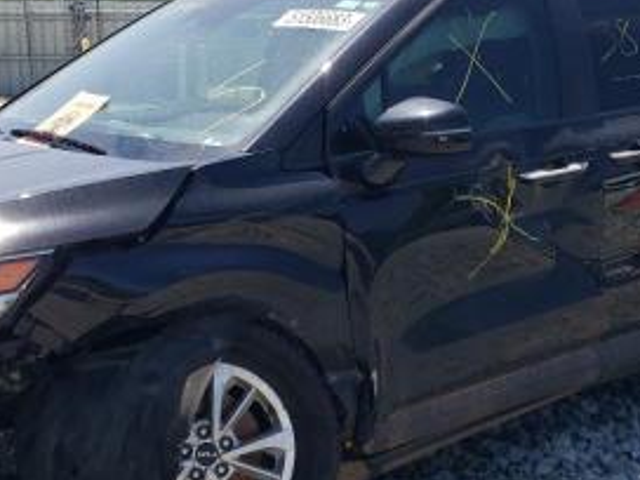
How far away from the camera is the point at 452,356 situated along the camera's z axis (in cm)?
371

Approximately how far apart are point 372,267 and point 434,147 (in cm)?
41

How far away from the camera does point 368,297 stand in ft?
11.4

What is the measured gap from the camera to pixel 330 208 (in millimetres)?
3415

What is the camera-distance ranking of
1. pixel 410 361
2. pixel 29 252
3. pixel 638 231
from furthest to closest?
1. pixel 638 231
2. pixel 410 361
3. pixel 29 252

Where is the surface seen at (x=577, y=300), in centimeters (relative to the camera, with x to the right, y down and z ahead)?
(91, 21, 406)

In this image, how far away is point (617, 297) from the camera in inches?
166

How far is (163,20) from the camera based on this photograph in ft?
15.0

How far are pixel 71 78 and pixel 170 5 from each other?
60cm

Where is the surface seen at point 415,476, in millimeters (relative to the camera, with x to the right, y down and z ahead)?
(338, 840, 4113)

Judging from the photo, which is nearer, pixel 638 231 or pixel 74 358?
pixel 74 358

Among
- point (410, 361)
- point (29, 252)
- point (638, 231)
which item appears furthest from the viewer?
point (638, 231)

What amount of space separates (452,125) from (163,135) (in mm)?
901

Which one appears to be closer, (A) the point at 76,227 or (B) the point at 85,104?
(A) the point at 76,227

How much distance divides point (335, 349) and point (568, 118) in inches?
50.7

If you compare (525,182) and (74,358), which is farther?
(525,182)

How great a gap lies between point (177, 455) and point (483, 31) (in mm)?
1816

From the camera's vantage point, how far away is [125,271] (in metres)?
3.07

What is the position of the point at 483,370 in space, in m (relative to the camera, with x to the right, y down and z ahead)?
(0.54, 0.43, 3.81)

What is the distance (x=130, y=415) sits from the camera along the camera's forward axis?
3.00 m

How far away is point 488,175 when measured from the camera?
3774 millimetres

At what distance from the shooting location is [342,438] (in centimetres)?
350

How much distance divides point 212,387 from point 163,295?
0.29 m
